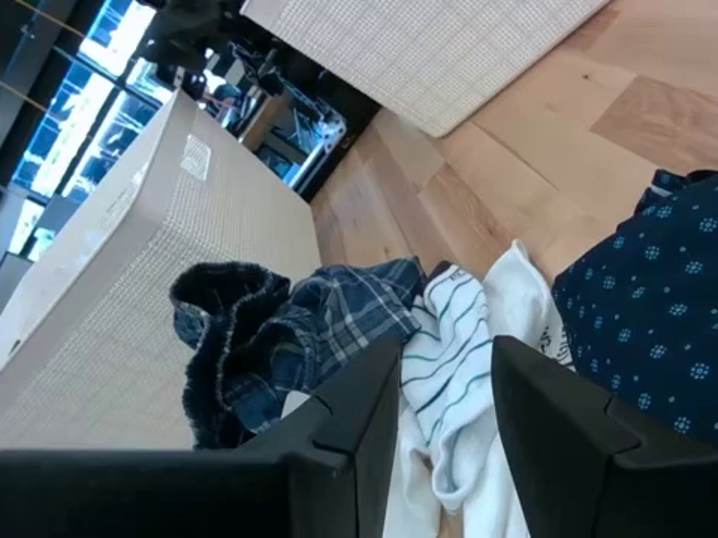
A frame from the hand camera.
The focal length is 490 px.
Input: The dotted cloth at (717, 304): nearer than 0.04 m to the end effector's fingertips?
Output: No.
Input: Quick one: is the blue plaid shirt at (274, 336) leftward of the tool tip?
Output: Yes.
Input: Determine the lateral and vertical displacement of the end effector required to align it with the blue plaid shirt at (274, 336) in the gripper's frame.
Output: Left: 9.1 cm, then down: 8.3 cm.
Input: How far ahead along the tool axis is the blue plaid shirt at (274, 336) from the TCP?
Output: 17.0 cm.
